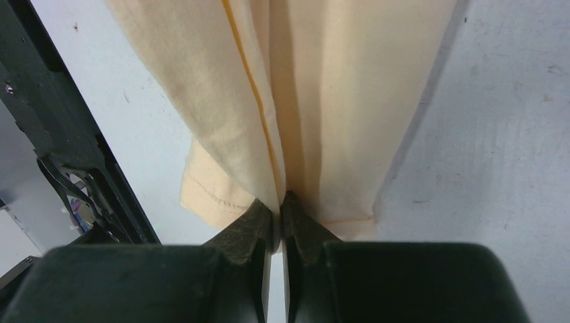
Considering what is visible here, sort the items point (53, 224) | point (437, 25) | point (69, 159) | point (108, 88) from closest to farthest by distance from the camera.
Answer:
point (437, 25) → point (108, 88) → point (69, 159) → point (53, 224)

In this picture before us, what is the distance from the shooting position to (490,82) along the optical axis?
3.60 inches

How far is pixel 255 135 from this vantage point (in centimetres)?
13.1

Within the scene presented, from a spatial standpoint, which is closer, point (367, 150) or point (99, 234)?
point (367, 150)

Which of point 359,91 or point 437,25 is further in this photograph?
point 359,91

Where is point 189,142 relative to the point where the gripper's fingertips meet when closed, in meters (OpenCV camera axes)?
(-0.056, -0.030, 0.035)

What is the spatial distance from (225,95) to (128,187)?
0.717ft

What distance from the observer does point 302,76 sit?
118mm

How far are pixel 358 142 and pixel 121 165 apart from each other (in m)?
0.213

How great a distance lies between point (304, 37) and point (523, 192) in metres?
0.097

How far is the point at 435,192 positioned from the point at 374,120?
0.041 meters

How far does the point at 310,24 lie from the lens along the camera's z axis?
0.349 ft

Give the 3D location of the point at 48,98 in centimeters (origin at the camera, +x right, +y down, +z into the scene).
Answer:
(-20.5, -5.5, 25.3)

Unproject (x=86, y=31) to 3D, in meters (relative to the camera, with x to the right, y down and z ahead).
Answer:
(-0.121, -0.079, 0.177)

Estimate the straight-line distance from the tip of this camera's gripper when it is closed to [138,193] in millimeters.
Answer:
168

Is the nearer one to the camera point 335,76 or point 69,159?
point 335,76

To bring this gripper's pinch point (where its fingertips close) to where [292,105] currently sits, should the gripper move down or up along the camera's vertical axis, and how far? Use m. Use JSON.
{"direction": "up", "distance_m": 0.042}

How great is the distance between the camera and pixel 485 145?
4.00 inches

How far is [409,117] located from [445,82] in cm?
1.6

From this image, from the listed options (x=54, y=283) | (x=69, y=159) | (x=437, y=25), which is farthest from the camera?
(x=69, y=159)

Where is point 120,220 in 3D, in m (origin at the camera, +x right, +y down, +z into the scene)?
(-0.174, 0.064, 0.311)

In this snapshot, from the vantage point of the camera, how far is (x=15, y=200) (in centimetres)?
54.3

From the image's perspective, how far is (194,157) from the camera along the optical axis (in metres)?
0.145

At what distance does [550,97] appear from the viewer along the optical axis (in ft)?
0.283

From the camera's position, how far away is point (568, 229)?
103 mm

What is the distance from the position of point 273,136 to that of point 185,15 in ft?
0.192

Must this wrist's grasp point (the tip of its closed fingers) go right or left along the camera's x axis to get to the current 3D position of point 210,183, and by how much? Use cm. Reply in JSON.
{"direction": "left", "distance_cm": 3.4}
